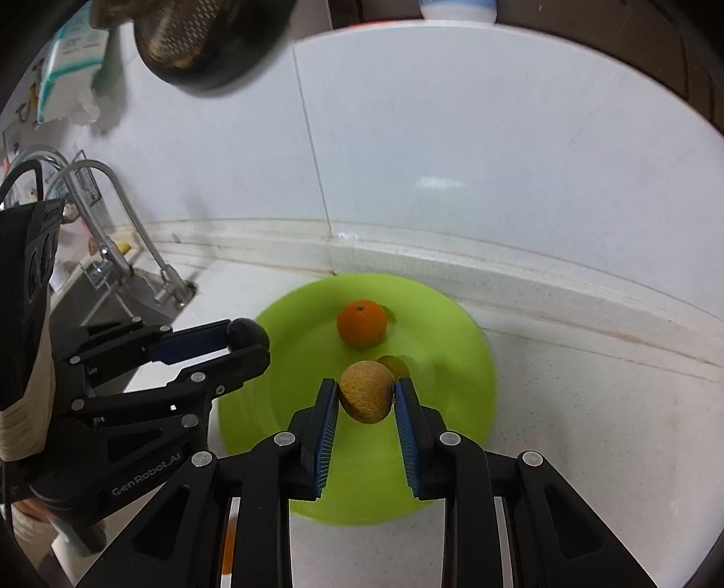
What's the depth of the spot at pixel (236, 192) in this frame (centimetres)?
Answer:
Estimated at 28.7 centimetres.
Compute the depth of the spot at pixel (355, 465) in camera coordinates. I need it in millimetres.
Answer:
The camera is 170 millimetres from the spot at pixel (355, 465).
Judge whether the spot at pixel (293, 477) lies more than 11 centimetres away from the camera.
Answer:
no
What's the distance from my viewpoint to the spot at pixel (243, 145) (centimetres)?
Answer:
Around 23.3 centimetres.
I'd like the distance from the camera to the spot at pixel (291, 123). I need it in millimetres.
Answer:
Depth: 201 millimetres.
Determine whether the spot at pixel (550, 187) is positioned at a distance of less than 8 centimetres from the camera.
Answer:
no
